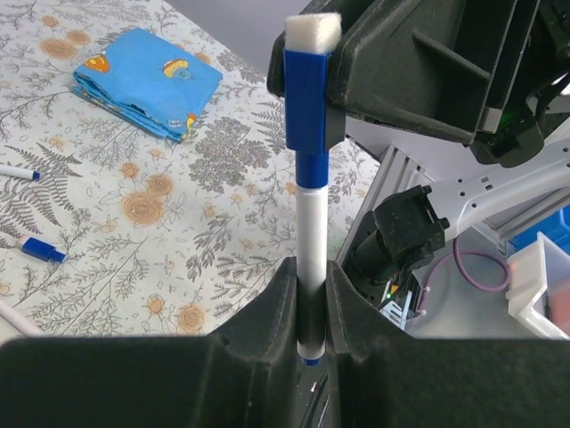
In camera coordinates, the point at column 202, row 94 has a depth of twenty-three inches.
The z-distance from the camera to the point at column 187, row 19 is twenty-eight inches.
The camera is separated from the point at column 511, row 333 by twenty-four inches.
